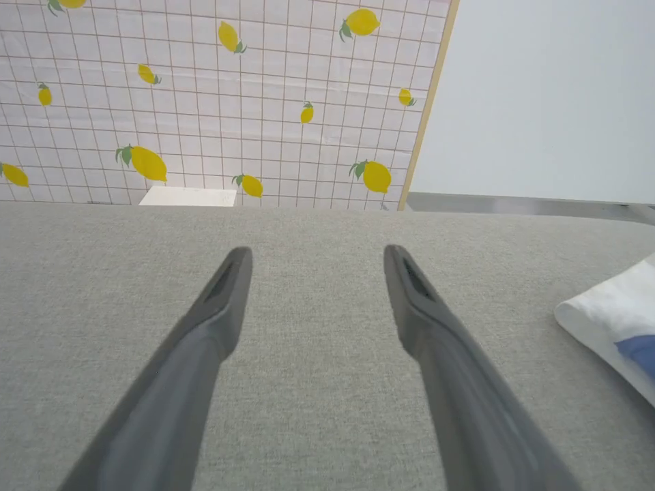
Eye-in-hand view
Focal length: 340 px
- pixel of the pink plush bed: Not in this picture.
